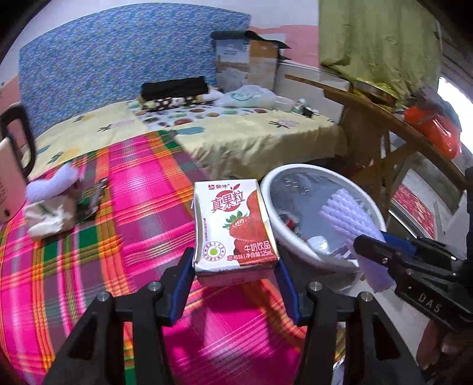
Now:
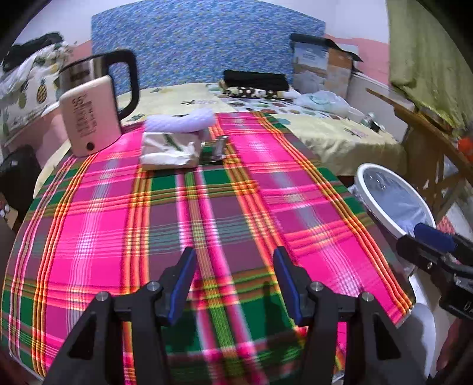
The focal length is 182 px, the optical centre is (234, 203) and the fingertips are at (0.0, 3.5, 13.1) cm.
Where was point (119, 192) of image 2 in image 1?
[24, 266]
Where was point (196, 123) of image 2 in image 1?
[56, 187]
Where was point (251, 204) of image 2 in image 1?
[111, 268]
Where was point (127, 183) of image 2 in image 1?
[29, 254]
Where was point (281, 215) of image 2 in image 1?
[139, 278]
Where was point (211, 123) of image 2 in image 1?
[70, 181]
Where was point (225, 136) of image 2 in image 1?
[105, 178]
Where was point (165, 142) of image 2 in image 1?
[41, 212]
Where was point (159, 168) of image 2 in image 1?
[47, 236]
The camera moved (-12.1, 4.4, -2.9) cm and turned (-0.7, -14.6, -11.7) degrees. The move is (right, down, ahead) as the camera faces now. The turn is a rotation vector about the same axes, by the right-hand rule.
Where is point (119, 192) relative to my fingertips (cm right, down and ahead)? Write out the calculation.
Same point in image 1: (24, 266)
Lens distortion: too large to triangulate
Depth ≈ 21.5 cm
Right of the camera ≈ -15.9 cm
Down from the camera ≈ -1.5 cm
Offset = (right, down, depth) − fingertips = (-15.9, -1.5, 21.5) − (0.0, 3.5, 13.1) = (-15.9, -5.0, 8.4) cm
If I closed now, would that point be between the fingertips? no
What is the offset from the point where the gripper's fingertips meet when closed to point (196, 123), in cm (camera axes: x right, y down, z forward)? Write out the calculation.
Same point in image 1: (56, 187)
Lens distortion: too large to triangulate
Depth ≈ 22.5 cm
Right of the camera ≈ -5.1 cm
Down from the camera ≈ -10.8 cm
Offset = (right, down, depth) − fingertips = (-5.1, -10.8, 22.5) − (0.0, 3.5, 13.1) = (-5.1, -14.3, 9.4) cm
If I closed now, would that point be between the fingertips? no
